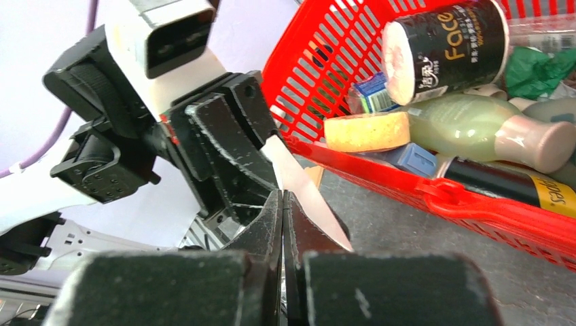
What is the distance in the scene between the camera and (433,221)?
396mm

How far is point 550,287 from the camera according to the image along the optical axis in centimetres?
28.9

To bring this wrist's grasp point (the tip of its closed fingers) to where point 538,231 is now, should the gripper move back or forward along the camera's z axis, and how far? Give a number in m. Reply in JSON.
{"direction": "back", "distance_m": 0.023}

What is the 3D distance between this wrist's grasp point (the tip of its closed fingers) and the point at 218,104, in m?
0.067

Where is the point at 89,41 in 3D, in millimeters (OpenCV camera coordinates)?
(-135, -84, 198)

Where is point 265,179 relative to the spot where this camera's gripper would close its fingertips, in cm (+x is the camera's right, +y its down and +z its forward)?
(-1.1, -0.8, 2.8)

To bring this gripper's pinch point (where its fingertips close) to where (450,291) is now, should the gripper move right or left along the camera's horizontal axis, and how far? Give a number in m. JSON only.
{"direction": "right", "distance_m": 0.020}

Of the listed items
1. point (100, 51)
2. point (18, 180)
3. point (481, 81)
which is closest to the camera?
point (100, 51)

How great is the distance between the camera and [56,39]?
1.990ft

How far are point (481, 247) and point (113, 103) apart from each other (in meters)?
0.408

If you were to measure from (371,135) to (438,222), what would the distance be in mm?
164

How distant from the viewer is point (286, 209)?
0.375ft

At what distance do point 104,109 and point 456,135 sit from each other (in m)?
0.344

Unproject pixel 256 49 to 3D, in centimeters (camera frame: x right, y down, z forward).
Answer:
(-8.9, -33.5, 85.5)

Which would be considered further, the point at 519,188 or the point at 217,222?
the point at 519,188

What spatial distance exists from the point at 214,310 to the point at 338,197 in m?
0.512

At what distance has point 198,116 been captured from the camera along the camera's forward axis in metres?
0.163

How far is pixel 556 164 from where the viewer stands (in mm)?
266

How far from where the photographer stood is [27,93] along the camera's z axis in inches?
23.66

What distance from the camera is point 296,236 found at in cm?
8.8

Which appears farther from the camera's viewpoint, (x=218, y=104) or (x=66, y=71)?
(x=66, y=71)

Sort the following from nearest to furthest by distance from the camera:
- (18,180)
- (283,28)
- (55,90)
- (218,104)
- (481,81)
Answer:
(218,104), (55,90), (18,180), (481,81), (283,28)

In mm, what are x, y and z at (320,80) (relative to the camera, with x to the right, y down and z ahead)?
(50, -125, 441)

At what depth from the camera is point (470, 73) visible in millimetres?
321

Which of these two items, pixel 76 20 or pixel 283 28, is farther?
pixel 283 28

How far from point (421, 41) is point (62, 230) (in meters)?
0.532

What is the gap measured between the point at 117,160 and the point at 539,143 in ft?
1.212
